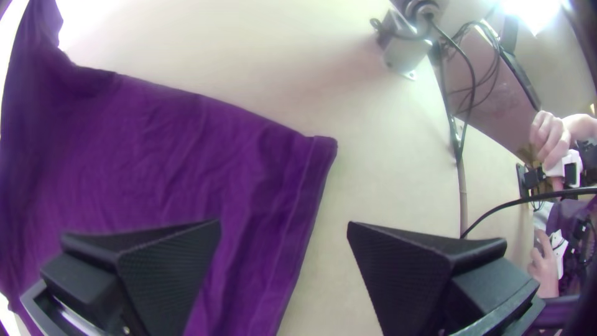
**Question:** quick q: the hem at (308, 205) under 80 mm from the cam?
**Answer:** no

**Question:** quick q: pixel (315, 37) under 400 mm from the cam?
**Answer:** yes

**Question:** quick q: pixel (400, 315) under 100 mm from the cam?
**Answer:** yes

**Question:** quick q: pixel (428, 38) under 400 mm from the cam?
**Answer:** yes

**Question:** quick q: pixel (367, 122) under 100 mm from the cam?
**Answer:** no

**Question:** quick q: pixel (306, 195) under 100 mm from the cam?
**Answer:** no

